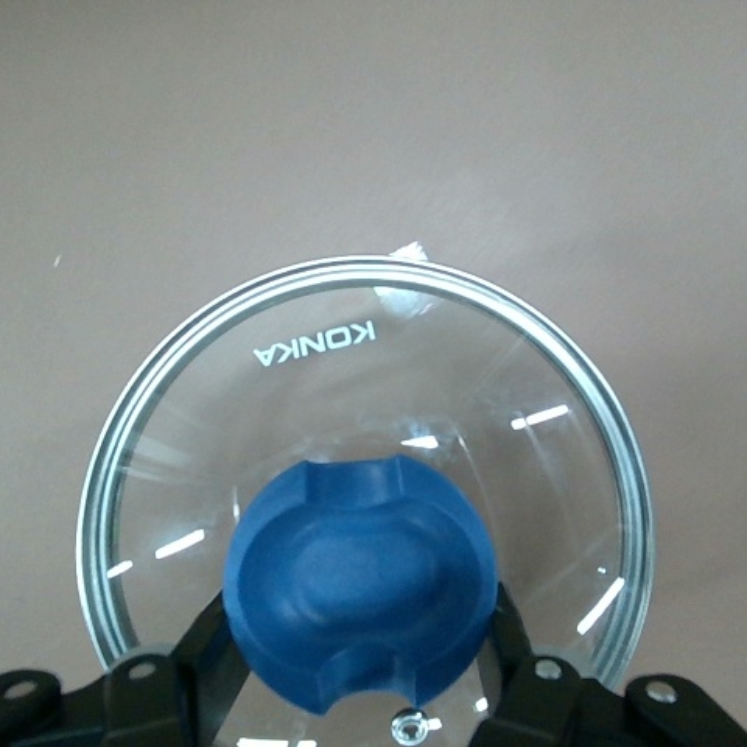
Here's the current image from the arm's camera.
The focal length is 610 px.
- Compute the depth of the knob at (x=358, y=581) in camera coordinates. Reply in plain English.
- 0.140 m.
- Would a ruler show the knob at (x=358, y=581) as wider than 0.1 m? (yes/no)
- no
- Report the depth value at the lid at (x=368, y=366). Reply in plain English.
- Its depth is about 0.286 m.
